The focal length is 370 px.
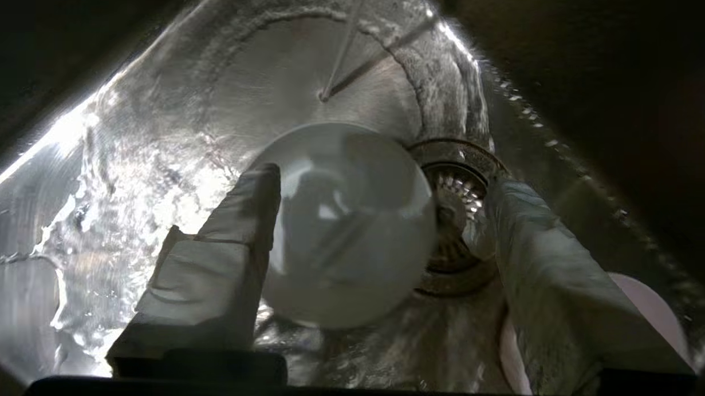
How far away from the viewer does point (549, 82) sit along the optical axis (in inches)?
10.36

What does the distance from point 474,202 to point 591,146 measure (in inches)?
3.98

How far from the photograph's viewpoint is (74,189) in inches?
9.29

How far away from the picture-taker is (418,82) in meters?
0.28

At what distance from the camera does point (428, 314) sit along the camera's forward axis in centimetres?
27.8

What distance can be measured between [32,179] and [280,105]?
16.7cm

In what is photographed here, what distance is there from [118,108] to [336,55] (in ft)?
0.51

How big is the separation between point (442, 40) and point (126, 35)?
219 mm

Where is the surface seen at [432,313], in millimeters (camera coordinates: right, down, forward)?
(60, 88, 278)

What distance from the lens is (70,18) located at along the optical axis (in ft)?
0.67

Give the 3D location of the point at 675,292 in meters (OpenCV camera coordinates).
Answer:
(0.263, 0.077, 0.299)

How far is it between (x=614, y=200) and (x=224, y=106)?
0.31 metres

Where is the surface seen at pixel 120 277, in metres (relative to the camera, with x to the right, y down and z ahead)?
(-0.151, 0.052, 0.237)

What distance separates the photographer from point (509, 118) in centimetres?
28.7

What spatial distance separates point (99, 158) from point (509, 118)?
0.29 m

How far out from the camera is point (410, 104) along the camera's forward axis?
282 mm

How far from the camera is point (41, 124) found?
223mm

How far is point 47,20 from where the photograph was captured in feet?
0.65
